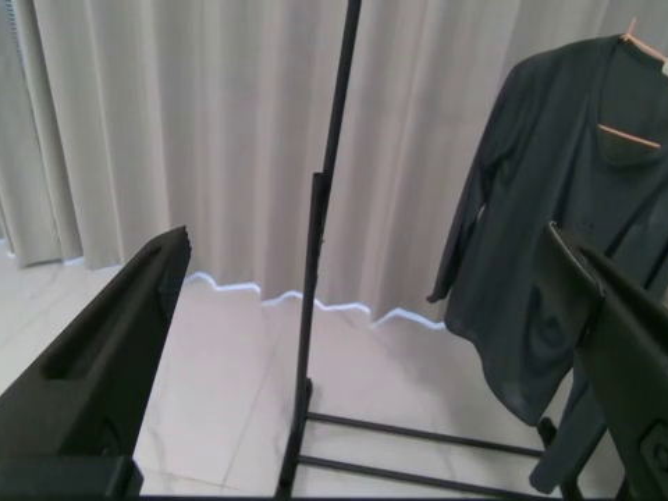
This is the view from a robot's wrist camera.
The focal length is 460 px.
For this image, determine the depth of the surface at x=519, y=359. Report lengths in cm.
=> I'd say 96.5cm.
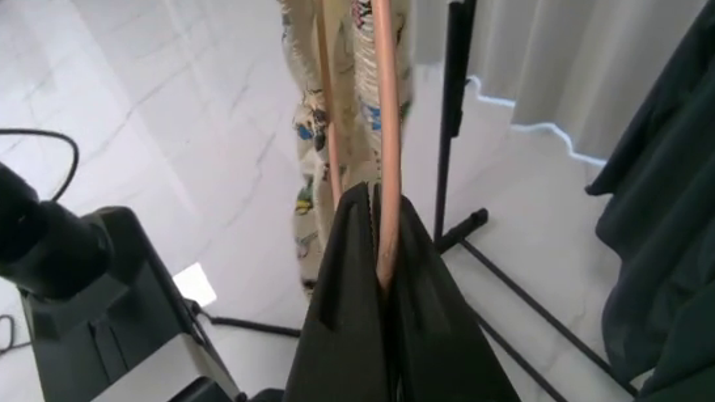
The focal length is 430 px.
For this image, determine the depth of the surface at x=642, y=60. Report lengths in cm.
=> I'd say 114.0cm.
